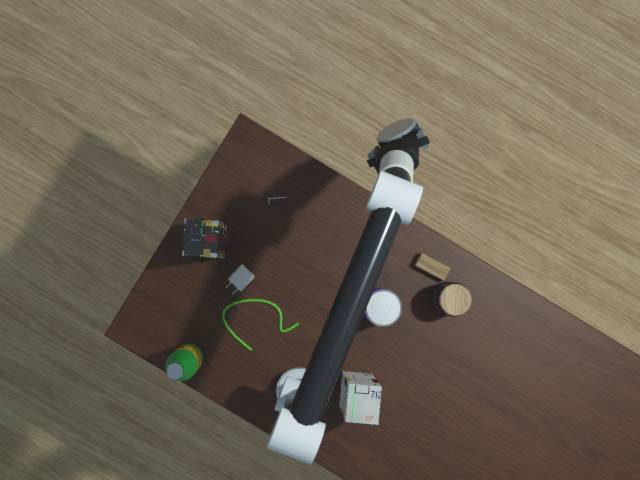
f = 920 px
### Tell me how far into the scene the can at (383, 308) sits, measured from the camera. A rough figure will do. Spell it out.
Six feet.

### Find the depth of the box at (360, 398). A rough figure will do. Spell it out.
Six feet.

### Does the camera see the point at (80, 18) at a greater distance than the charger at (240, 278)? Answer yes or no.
Yes.

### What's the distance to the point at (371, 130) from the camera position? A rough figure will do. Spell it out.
Nine feet.

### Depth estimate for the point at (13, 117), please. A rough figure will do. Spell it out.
Nine feet.

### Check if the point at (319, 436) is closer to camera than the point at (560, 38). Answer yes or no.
Yes.

